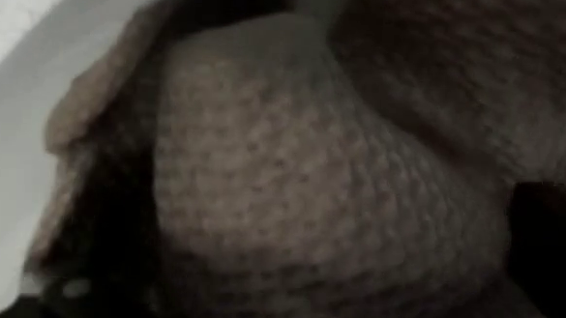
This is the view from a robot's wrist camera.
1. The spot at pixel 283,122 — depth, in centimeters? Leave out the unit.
12.1
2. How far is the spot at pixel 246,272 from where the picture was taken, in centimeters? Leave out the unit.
12.1
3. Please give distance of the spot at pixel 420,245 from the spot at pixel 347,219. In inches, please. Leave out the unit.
0.6
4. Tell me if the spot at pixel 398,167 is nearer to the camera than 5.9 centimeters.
No
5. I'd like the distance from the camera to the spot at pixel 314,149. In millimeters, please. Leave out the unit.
120
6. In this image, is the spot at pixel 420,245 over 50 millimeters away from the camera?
Yes
